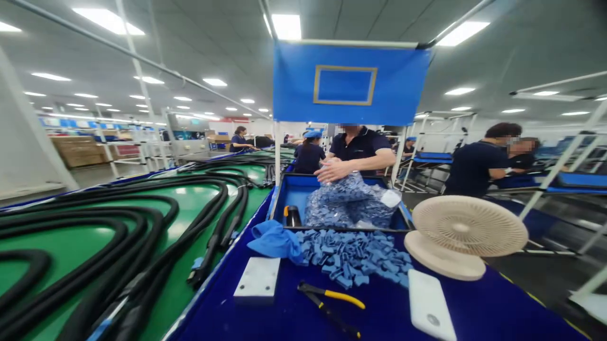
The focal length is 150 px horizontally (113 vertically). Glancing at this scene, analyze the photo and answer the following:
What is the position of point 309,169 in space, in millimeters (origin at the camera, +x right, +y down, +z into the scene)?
(27, -16, 2095)

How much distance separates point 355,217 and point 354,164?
0.379 meters

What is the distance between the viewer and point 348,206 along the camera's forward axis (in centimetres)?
79.2

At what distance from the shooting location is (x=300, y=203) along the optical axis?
37.72 inches

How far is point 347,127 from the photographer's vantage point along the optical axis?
3.602 ft

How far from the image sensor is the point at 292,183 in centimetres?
103.8

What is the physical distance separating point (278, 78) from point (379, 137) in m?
0.779

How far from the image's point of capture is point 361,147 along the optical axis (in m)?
1.089

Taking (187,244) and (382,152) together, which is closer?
(187,244)

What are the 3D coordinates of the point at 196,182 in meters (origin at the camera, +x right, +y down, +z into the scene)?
(-1.124, 0.160, 1.499)

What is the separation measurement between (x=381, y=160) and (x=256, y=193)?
0.952 meters

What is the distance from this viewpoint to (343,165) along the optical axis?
658 millimetres

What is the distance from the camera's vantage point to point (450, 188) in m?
2.508

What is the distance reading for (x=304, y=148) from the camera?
6.554ft

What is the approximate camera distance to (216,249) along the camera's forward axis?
21.61 inches

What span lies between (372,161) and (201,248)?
2.749 ft

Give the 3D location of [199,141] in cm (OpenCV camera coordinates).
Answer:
(-234.2, -81.1, 322.5)

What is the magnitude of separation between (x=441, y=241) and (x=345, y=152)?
2.917 ft

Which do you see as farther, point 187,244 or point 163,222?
point 163,222

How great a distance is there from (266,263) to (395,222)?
63.5 cm
